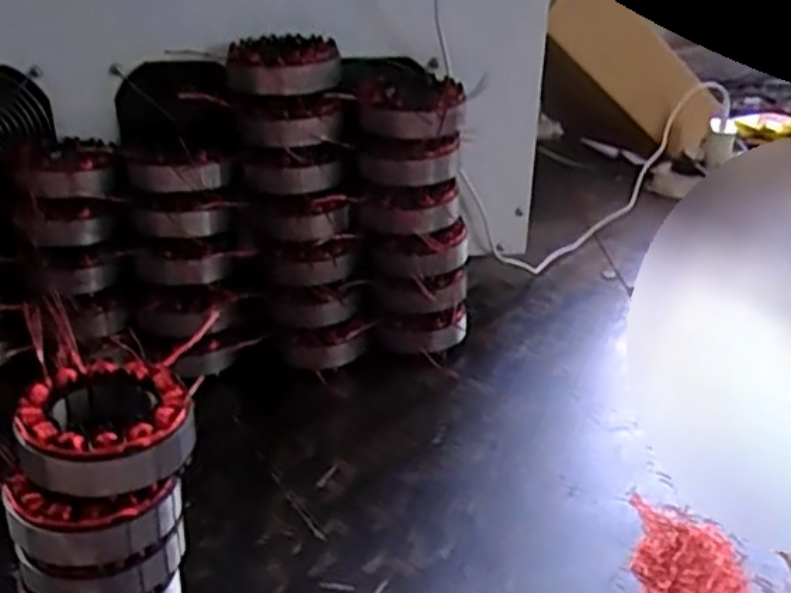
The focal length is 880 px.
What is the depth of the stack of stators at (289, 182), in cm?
73.0
